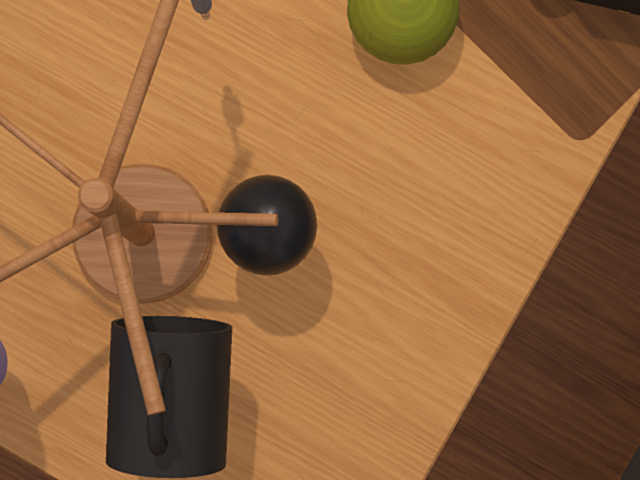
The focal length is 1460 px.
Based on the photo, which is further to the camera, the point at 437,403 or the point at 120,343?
the point at 437,403

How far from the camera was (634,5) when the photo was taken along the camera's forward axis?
104.6 cm

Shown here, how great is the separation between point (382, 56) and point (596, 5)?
0.558 feet

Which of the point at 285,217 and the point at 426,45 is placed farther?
the point at 426,45

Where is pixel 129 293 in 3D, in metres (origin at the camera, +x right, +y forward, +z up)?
(-0.111, 0.850, -0.031)

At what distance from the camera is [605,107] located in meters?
1.06

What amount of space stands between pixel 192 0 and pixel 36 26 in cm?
20.3

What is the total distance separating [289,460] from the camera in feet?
3.41

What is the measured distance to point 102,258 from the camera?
1.04 m

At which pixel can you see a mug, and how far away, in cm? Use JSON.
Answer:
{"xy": [184, 395], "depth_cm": 89.5}

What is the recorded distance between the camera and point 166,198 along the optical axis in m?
1.04

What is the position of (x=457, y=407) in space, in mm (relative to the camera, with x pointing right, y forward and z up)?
(98, 1043, -119)

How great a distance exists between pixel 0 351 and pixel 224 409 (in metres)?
0.15

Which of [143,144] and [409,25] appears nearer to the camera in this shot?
[409,25]

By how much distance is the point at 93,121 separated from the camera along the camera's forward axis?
1063 millimetres

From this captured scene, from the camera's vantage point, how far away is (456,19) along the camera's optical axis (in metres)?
1.02

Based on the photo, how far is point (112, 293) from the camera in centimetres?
103.8

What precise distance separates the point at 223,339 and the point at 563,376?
1.04 m
